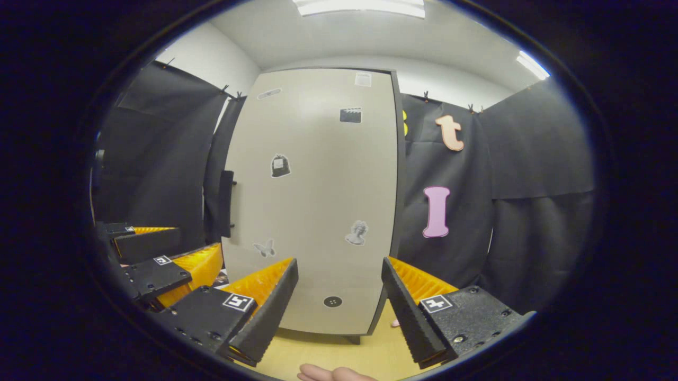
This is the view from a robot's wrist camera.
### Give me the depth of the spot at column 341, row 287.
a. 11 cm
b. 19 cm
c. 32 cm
c

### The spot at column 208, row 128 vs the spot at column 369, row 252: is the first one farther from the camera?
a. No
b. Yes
b

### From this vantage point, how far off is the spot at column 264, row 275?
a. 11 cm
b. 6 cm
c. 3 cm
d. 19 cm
a

